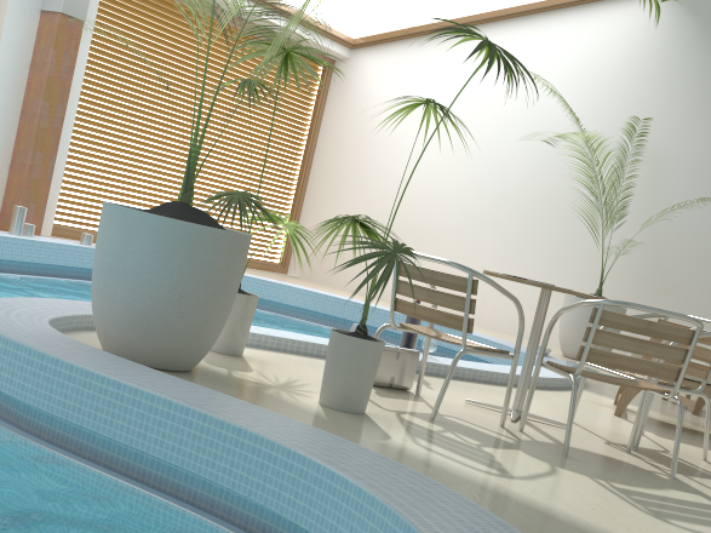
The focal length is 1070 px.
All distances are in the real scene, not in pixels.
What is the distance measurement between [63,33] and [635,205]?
641cm

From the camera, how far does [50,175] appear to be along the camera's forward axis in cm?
1072

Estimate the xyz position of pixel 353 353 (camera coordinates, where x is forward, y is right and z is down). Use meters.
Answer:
(4.56, -0.01, 0.37)

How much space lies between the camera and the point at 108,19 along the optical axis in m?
11.9

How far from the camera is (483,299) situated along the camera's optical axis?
13.1 m

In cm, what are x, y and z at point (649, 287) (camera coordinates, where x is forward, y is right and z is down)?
(1199, 328, 24)

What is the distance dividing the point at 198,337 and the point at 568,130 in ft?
29.5

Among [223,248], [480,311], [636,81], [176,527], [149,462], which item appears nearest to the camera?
[176,527]

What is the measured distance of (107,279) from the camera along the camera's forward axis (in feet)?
14.7

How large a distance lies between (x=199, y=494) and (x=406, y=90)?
11.0 meters

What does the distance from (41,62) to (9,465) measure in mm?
7727

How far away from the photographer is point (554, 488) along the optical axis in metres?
3.95

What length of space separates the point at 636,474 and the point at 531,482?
963 millimetres

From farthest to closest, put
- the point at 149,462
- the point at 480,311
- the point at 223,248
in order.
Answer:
the point at 480,311 > the point at 223,248 > the point at 149,462

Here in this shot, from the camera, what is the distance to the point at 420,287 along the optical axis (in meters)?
5.20

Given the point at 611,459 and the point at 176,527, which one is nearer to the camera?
the point at 176,527

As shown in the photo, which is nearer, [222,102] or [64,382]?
[64,382]

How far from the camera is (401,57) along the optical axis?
14206 mm

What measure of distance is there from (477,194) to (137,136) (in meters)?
4.17

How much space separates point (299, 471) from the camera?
10.4 ft

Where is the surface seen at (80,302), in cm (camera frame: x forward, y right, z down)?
(565, -145, 19)

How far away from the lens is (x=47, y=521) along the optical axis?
3.06 metres

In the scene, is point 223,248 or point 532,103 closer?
point 223,248
